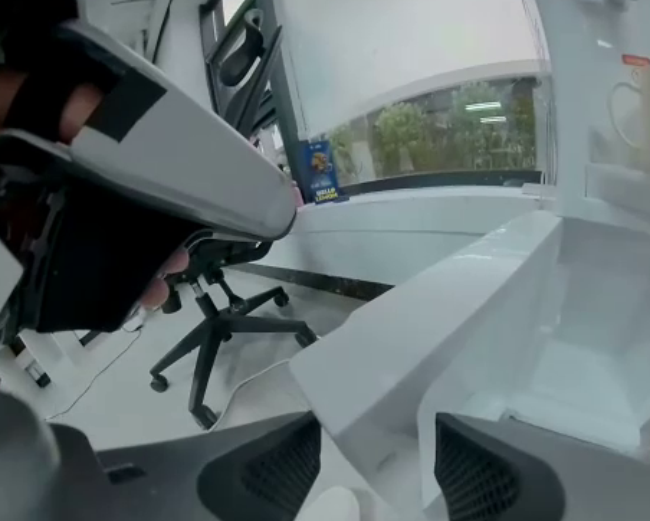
Q1. Let me know the depth of the spot at pixel x=252, y=218.
A1. 8.0 cm

Q2. Is the spot at pixel x=424, y=255 further away from the camera than the spot at pixel x=350, y=284? Return a boolean.
A2. false

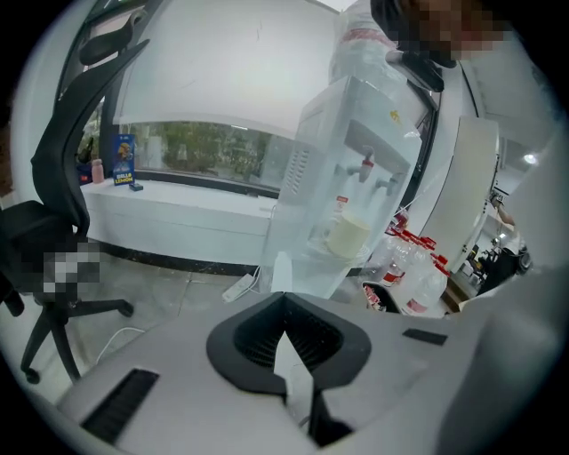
Q3. Let me know the depth of the spot at pixel x=236, y=229.
A3. 58.0 cm

Q4. Is the spot at pixel x=302, y=171 further away from the camera than the spot at pixel x=232, y=195? Return a boolean.
A4. false

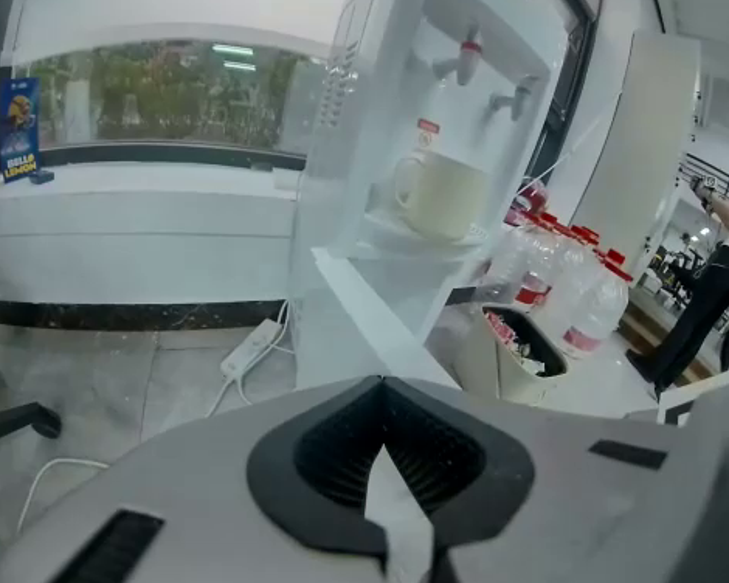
Q5. Let me know the depth of the spot at pixel x=202, y=146.
A5. 55.3 cm

Q6. Is the spot at pixel x=568, y=224 further away from the camera than the spot at pixel x=197, y=301? Return a boolean.
A6. true

